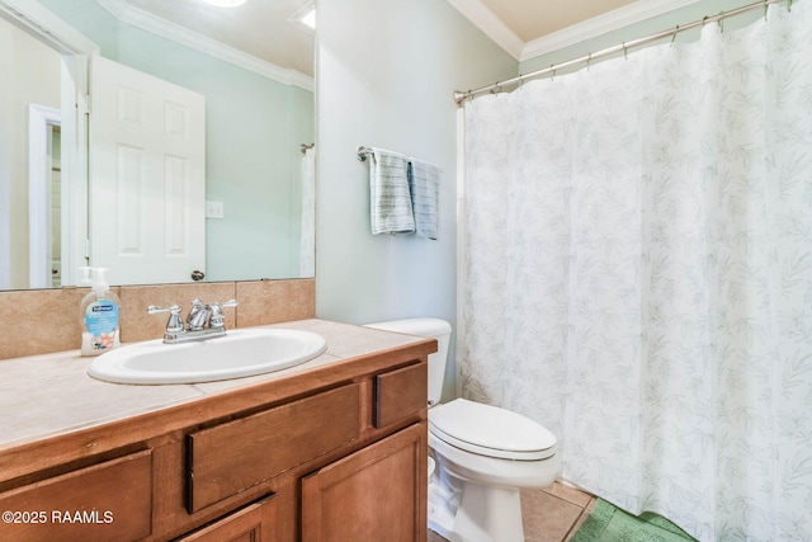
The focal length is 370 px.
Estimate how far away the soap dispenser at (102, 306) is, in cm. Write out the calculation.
Opposite edges: (99, 267), (99, 354)
True size ≈ 19.8 cm
Size in pixels = 354 − 267 = 87 px
Distance = focal length × true size ÷ size in pixels = 370 × 19.8 ÷ 87 = 84.2 cm
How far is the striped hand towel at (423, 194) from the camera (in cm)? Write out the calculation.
Opposite edges: (423, 161), (423, 237)
True size ≈ 33.6 cm
Size in pixels = 237 − 161 = 76 px
Distance = focal length × true size ÷ size in pixels = 370 × 33.6 ÷ 76 = 163.6 cm
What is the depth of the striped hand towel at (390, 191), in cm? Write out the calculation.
Opposite edges: (387, 150), (390, 234)
True size ≈ 33.4 cm
Size in pixels = √((390 − 387)² + (234 − 150)²) = 84 px
Distance = focal length × true size ÷ size in pixels = 370 × 33.4 ÷ 84 = 147.1 cm
